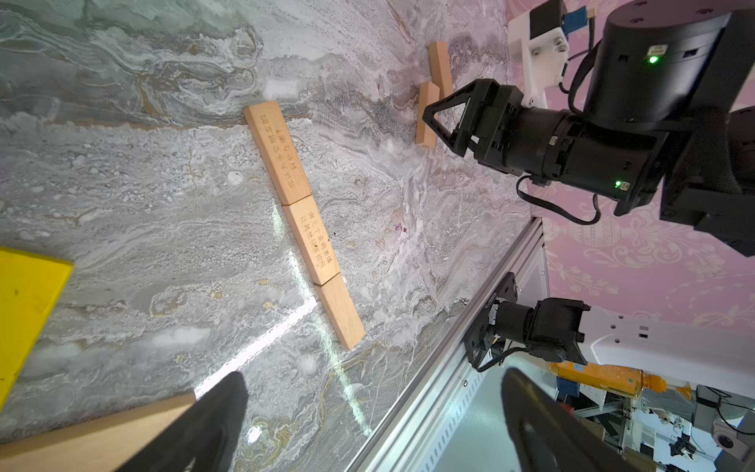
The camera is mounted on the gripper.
How close are the fingertips to the slanted wood block near <302, 213>, distance-wise? Tell me briefly.
=> 161 millimeters in a straight line.
What distance is the tan wood building block near <92, 446> from the robot's fingertips? Tell me briefly.
=> It's 182 millimeters.
